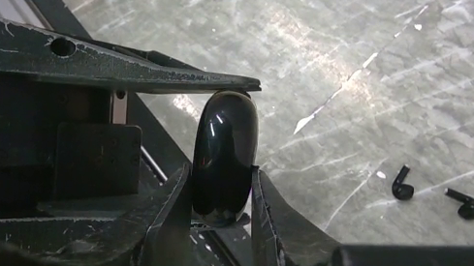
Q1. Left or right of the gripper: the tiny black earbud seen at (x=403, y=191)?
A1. My answer: right.

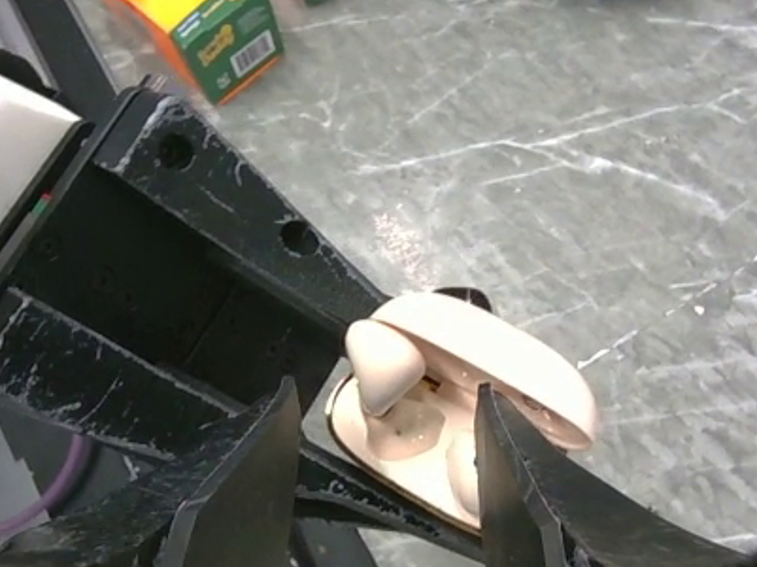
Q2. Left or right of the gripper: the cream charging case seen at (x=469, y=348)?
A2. My answer: right.

